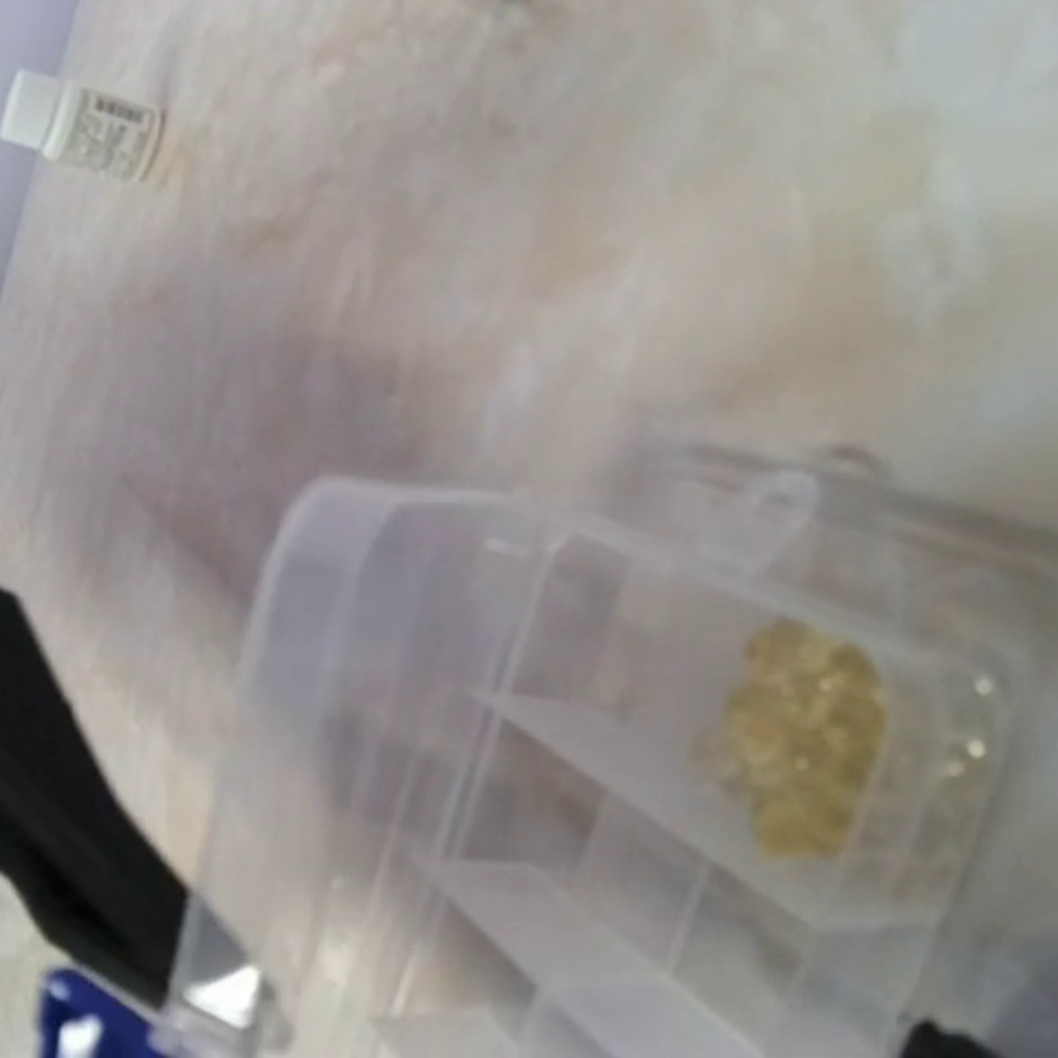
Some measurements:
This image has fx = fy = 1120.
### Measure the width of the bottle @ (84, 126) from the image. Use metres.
0.030 m

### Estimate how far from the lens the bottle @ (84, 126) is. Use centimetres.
41.4 cm

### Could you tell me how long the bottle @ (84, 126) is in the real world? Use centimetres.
6.0 cm

